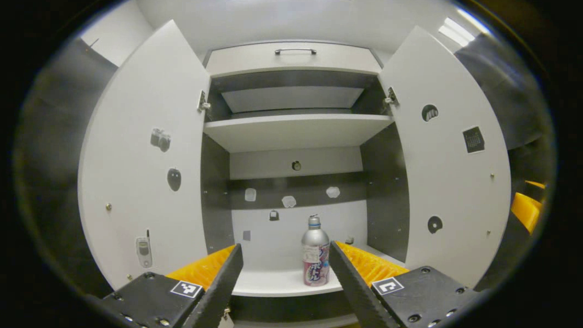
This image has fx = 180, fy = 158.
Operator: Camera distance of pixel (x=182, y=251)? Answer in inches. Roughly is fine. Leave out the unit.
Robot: 8
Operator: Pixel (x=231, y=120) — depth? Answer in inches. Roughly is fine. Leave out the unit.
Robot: 14
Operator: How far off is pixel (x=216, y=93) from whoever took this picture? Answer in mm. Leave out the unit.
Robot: 438
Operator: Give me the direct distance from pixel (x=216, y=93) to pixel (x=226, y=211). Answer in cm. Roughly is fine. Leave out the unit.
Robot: 40
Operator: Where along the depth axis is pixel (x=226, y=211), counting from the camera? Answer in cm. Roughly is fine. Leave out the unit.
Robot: 49
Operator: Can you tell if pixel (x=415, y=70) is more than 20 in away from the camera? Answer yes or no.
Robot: No.
